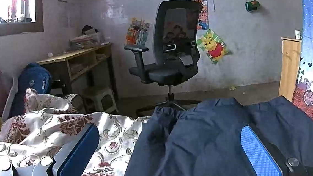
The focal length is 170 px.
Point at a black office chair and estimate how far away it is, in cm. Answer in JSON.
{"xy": [170, 54], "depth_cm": 112.7}
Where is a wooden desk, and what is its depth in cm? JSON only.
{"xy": [79, 62], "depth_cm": 109.7}
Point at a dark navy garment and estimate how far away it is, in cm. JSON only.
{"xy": [203, 147], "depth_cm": 33.3}
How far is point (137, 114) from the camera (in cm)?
157.1
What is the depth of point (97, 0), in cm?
173.5
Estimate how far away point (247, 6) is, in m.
1.800
